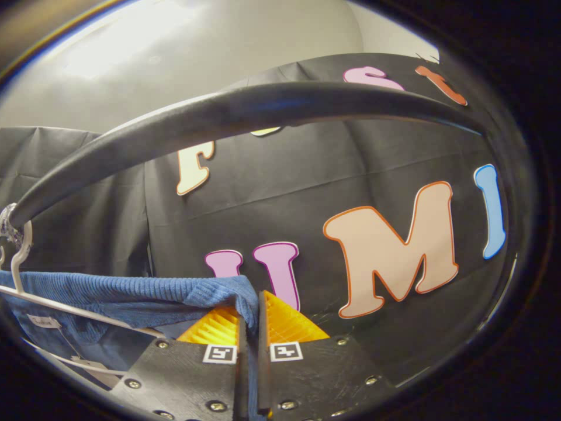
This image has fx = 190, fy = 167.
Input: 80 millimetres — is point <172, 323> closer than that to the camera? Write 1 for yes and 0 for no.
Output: 0
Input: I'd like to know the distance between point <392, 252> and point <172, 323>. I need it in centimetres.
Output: 43.9 centimetres
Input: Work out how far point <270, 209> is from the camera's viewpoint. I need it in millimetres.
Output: 499 millimetres
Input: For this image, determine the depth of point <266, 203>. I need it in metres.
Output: 0.505 metres
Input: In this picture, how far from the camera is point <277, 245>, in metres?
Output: 0.463 metres
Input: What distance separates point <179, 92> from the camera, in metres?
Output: 0.747 metres
